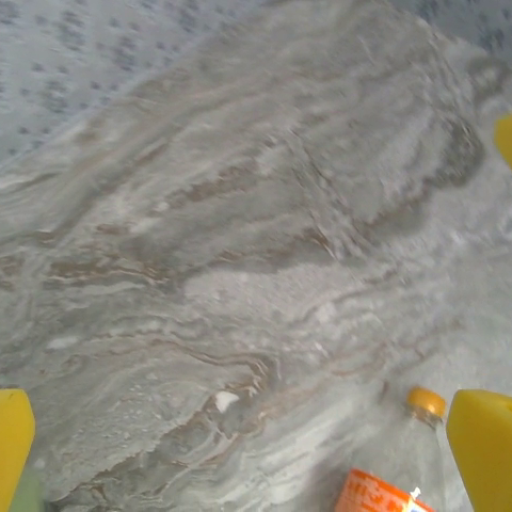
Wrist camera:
end effector lateral offset to the bottle ... right 138 millimeters
TCP to the bottle along tool axis ... 176 millimeters
Wrist-cam up/down from the gripper axis toward the bottle ... down
